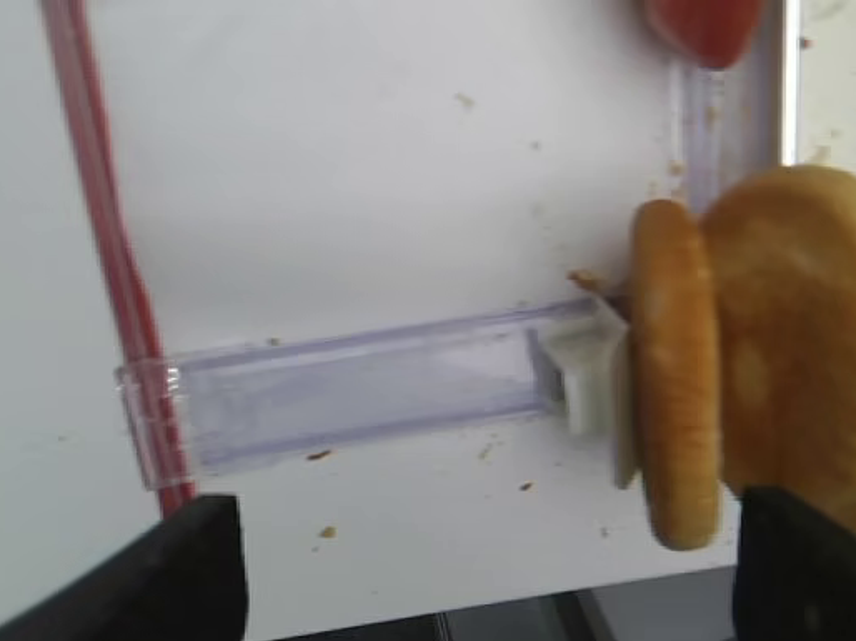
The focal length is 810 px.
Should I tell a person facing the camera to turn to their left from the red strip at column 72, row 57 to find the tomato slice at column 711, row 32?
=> yes
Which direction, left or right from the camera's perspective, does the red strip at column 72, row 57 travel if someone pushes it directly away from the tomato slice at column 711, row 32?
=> left
